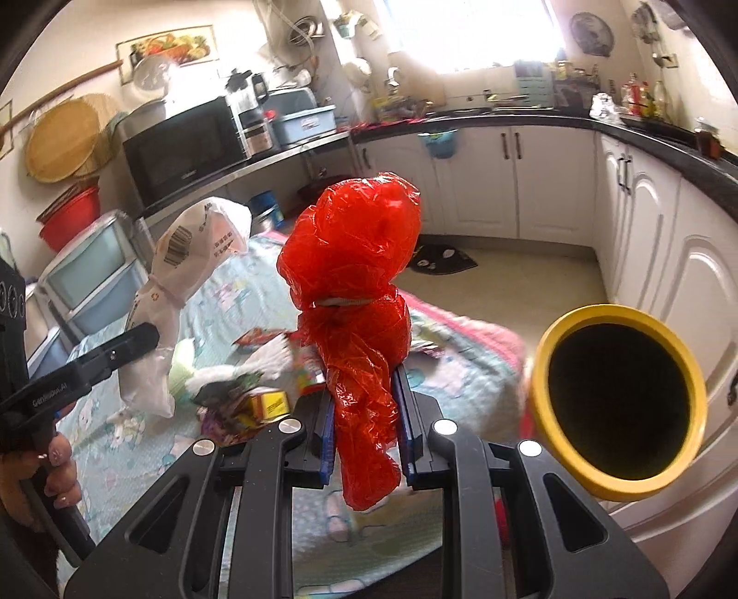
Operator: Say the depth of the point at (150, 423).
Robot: 27.5 centimetres.
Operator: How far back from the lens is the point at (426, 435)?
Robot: 7.7 centimetres.
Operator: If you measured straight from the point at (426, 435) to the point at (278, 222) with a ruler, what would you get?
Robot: 134.8 centimetres.
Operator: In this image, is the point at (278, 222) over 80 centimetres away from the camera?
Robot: Yes.
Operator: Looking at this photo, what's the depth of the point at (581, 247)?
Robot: 111.0 centimetres.
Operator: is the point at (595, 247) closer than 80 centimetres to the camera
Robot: No.
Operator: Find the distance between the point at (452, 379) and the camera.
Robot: 24.5 centimetres.
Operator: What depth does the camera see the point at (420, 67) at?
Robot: 133.3 centimetres.
